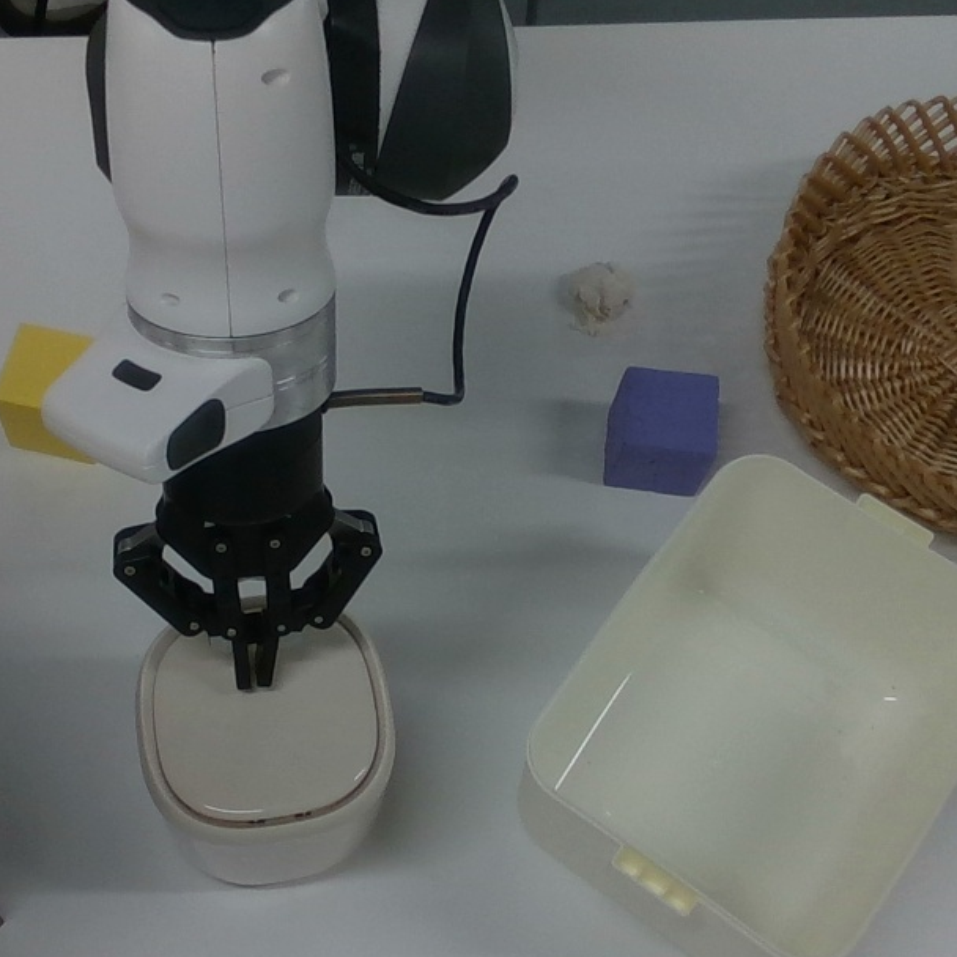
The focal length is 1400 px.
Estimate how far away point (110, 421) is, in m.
0.546
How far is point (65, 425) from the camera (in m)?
0.556
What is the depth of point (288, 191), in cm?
52.0
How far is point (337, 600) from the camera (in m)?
0.687
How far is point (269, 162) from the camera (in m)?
0.509
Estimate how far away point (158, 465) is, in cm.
54.2
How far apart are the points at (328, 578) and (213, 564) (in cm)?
6.1
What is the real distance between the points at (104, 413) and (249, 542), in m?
0.130
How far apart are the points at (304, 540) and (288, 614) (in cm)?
5.1
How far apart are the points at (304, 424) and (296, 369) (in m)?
0.041
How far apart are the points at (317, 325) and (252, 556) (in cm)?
13.8
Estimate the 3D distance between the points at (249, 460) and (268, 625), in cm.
12.2
